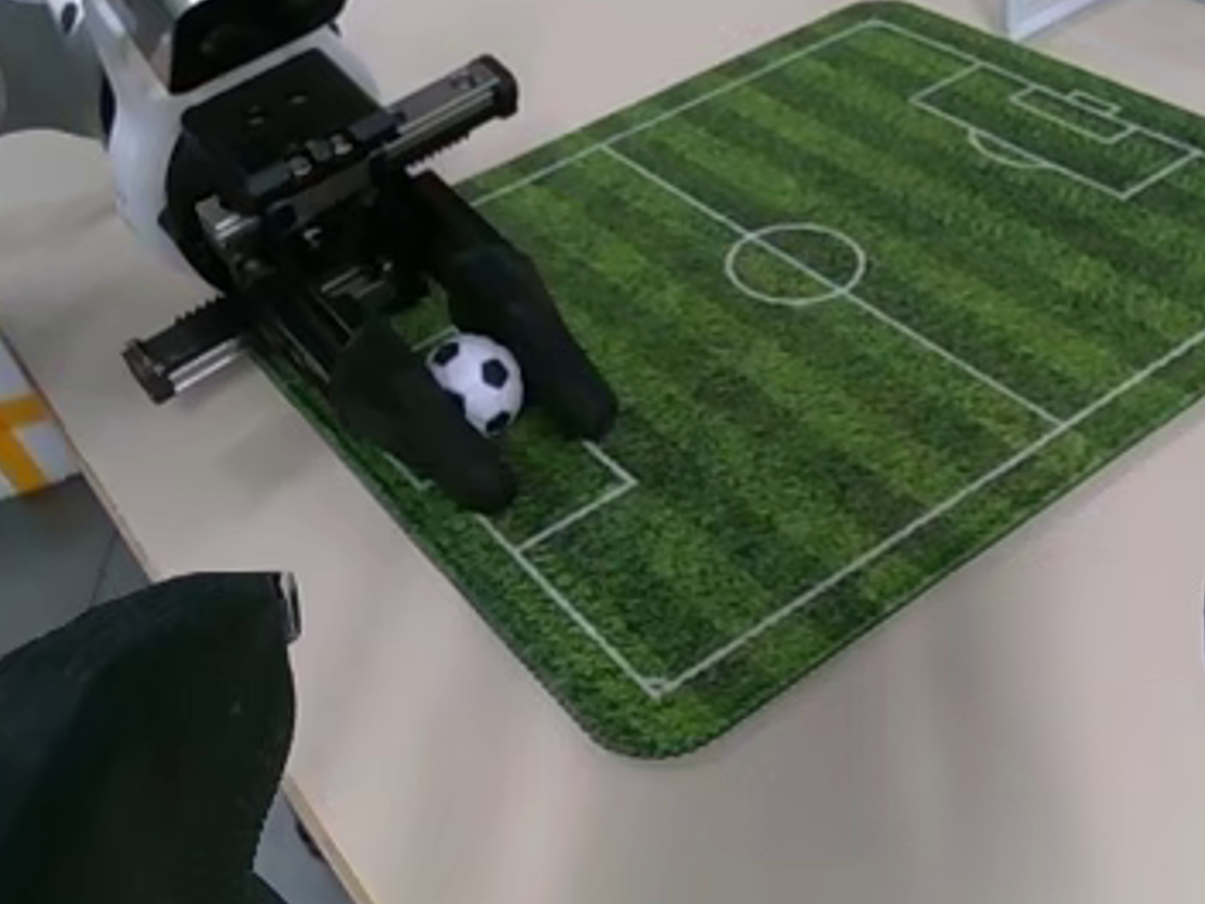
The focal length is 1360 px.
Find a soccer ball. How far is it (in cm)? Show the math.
Location: (474, 364)
Opposite edges: (450, 339), (513, 416)
Size in the image = √((513 − 450)² + (416 − 339)²) = 99 px
Actual size ≈ 2.1 cm
Distance from the camera = focal length × actual size ÷ size in the image = 1360 × 2.1 ÷ 99 = 28.8 cm
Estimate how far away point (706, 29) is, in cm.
44.2
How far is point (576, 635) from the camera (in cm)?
26.0
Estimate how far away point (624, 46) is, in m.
0.442
